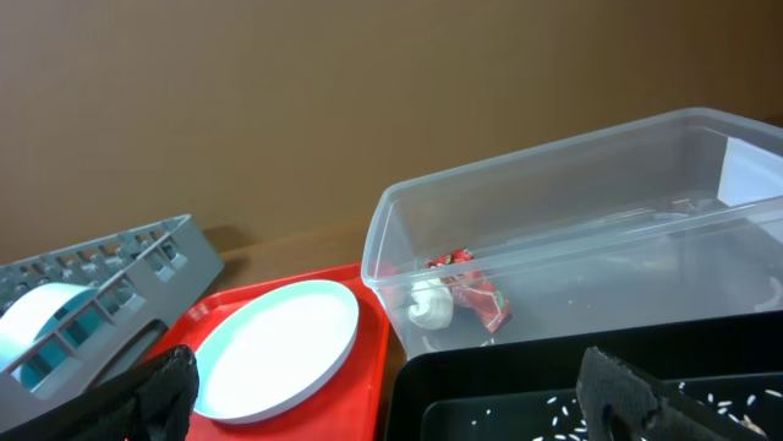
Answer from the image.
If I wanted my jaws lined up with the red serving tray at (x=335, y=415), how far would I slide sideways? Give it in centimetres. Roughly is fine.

left: 4

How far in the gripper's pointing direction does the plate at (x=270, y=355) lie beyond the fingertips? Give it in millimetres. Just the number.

239

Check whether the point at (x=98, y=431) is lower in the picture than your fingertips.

yes

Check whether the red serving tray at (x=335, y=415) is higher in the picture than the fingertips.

no

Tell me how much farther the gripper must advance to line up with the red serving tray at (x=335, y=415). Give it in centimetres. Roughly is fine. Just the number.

15

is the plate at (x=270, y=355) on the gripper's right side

no

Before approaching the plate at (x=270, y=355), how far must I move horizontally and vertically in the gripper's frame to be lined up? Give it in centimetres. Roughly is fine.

left: 12 / down: 23

